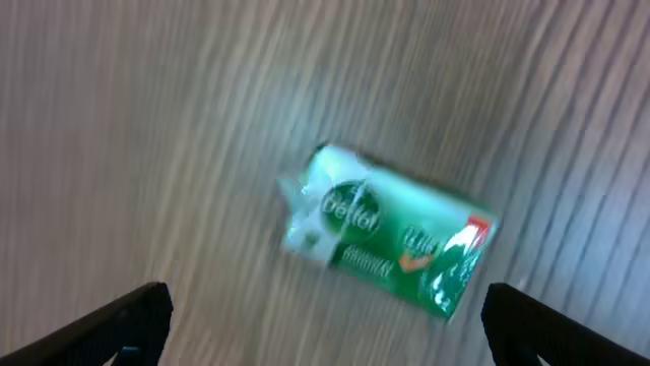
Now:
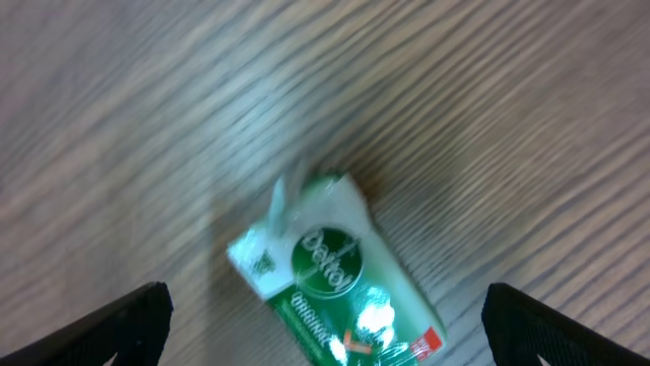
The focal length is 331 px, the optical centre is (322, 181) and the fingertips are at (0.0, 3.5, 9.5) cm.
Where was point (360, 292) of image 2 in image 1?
[391, 220]
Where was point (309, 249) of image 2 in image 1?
[330, 211]
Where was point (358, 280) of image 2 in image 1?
[380, 212]
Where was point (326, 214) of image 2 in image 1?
[328, 179]
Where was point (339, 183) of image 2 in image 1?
[323, 151]
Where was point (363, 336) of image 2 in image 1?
[415, 251]
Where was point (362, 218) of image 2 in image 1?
[356, 165]
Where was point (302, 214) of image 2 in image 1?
[311, 189]
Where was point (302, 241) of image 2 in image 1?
[322, 209]
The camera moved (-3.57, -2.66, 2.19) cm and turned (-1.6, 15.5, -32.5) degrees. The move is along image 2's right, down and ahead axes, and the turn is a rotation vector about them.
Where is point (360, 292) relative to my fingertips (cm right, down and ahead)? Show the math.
Same point in image 1: (391, 220)
Lens distortion: small
With the camera's turn undone = (391, 220) rotated by (1.6, -15.5, 32.5) degrees = (276, 217)
Disparity in x = 276 − 360 = -84 px
Pixels from centre = 276 − 322 = -46 px
Depth = (focal length × move right − pixels from centre × move ahead) ÷ disparity = (331 × (-3.57) − (-46) × 2.19) ÷ (-84) = (-1181.67 − (-100.74)) ÷ (-84) = -1080.93 ÷ (-84) = 12.9 cm
Right of the camera = (x − centre x) × depth ÷ focal length = (360 − 322) × 12.9 ÷ 331 = 1.5 cm
Down from the camera = (y − centre y) × depth ÷ focal length = (292 − 181) × 12.9 ÷ 331 = 4.3 cm
From the fingertips = (right, down, depth) − fingertips = (1.5, 4.3, 12.9) − (0.0, 3.5, 9.5) = (1.5, 0.8, 3.4) cm
Between the fingers? no
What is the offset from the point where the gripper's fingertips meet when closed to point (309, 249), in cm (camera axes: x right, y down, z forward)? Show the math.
Same point in image 1: (330, 211)
Lens distortion: small
With the camera's turn undone = (330, 211) rotated by (1.6, -15.5, 32.5) degrees = (228, 177)
Disparity in x = 228 − 309 = -81 px
Pixels from centre = 228 − 322 = -94 px
Depth = (focal length × move right − pixels from centre × move ahead) ÷ disparity = (331 × (-3.57) − (-94) × 2.19) ÷ (-81) = (-1181.67 − (-205.86)) ÷ (-81) = -975.81 ÷ (-81) = 12.0 cm
Right of the camera = (x − centre x) × depth ÷ focal length = (309 − 322) × 12.0 ÷ 331 = -0.5 cm
Down from the camera = (y − centre y) × depth ÷ focal length = (249 − 181) × 12.0 ÷ 331 = 2.5 cm
From the fingertips = (right, down, depth) − fingertips = (-0.5, 2.5, 12.0) − (0.0, 3.5, 9.5) = (-0.5, -1.0, 2.5) cm
Between the fingers? no
